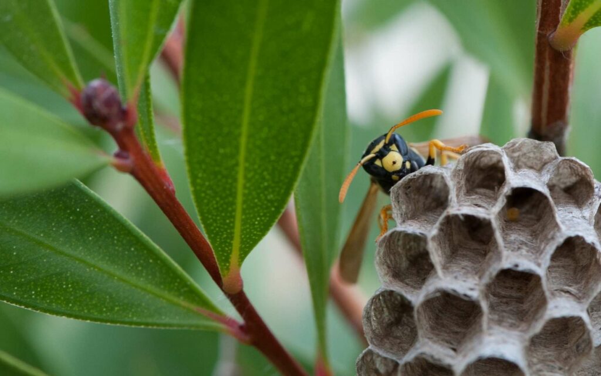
For the hexagonal nest cell at [527, 222] versus the thin twig at [285, 222], closer to the camera is the hexagonal nest cell.
The camera's distance to the wasp comes out to 3.3 in.
The green leaf at [323, 194] appears at a camera distance of 3.2 in.
The camera sees the point at [366, 16] at a depth of 5.3 in.
The point at [291, 143] lies at roughly 2.4 in from the camera.
